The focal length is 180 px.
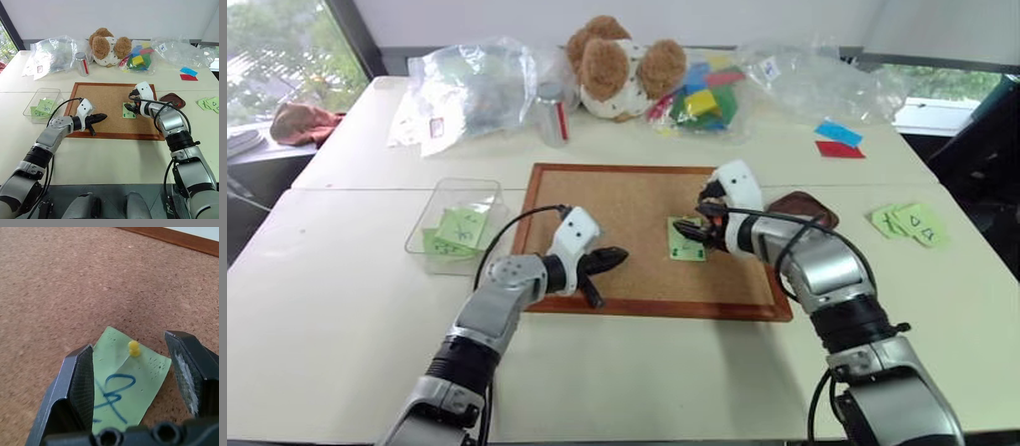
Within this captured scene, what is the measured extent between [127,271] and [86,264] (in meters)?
0.04

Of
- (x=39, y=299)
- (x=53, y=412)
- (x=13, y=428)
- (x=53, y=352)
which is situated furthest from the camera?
(x=39, y=299)

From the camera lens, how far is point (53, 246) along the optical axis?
207 mm

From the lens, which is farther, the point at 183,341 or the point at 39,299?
the point at 39,299

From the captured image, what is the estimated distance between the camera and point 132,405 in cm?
12.4

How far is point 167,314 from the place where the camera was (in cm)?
16.0

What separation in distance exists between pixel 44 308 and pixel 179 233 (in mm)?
171

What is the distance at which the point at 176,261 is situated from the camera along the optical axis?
191 millimetres

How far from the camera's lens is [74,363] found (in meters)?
0.08

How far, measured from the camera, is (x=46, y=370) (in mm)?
136

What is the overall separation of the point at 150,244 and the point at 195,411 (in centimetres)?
19.0

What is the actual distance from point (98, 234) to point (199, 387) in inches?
8.34

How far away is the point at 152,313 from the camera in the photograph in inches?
6.34

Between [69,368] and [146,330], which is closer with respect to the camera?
[69,368]

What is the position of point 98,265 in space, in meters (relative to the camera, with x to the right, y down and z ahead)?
(-0.012, -0.076, 0.191)

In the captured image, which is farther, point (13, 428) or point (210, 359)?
point (13, 428)

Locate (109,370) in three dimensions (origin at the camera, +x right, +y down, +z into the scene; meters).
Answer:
(0.000, 0.025, 0.135)

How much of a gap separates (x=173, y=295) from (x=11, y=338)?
0.15 meters

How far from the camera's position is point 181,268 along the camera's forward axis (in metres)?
0.19

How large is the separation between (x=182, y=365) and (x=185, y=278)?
13.1cm

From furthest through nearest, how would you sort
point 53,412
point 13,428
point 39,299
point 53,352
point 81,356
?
point 39,299
point 53,352
point 13,428
point 81,356
point 53,412

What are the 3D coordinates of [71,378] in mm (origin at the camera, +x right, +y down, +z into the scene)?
(-15, 17, 70)

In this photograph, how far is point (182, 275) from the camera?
0.18 metres
